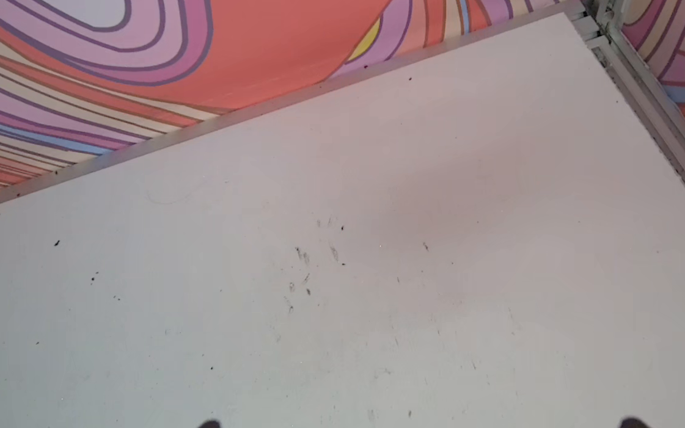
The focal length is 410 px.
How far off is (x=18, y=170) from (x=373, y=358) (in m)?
0.43

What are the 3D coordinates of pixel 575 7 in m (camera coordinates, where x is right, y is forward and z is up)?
(0.242, 0.389, 0.202)

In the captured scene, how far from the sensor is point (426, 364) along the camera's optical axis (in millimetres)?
278

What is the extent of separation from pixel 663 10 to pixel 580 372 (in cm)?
31.4

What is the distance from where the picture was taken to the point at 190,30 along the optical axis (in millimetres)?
392

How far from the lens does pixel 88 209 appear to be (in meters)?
0.43

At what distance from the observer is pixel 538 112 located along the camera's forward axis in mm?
336

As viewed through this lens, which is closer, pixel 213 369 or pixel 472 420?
pixel 472 420

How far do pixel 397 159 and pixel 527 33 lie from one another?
7.12 inches

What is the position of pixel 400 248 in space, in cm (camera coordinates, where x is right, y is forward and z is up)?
(4.7, 32.0, -2.5)

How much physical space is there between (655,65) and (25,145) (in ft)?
2.06

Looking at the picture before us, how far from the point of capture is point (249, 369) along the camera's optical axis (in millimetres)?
316

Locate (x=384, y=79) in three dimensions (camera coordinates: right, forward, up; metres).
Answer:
(0.043, 0.402, 0.124)

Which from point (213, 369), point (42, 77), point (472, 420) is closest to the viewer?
point (472, 420)

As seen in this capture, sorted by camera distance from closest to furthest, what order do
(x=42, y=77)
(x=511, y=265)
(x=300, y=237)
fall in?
1. (x=511, y=265)
2. (x=300, y=237)
3. (x=42, y=77)

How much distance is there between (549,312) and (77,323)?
369 mm

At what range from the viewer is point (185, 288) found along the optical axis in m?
0.36

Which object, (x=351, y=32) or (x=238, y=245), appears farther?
(x=351, y=32)

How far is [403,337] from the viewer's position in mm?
290

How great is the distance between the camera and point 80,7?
368mm

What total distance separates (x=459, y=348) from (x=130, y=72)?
1.221ft

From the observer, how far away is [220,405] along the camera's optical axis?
31.1 centimetres

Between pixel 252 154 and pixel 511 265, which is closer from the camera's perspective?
pixel 511 265
